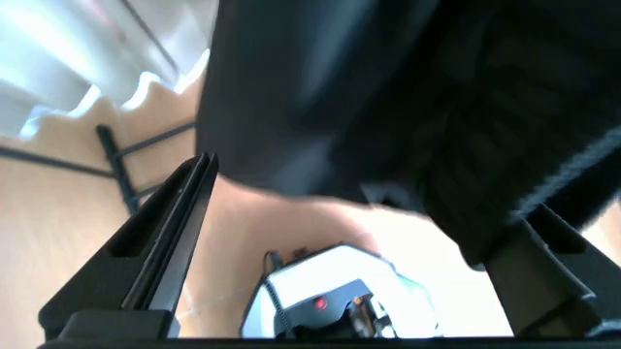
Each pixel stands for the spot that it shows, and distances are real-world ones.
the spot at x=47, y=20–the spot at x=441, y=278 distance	140.9 cm
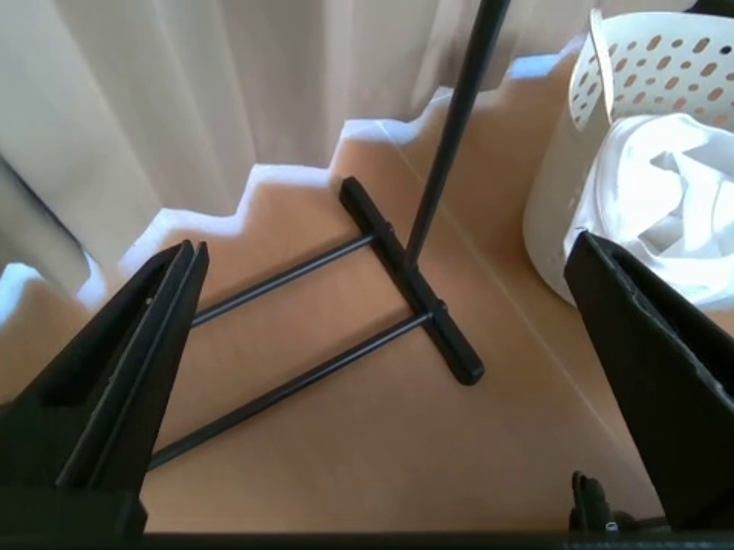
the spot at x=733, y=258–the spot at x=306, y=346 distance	55.9 cm
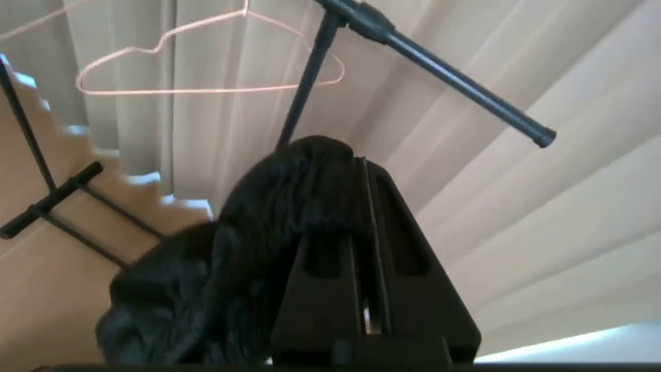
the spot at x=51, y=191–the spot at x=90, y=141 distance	30.3 cm
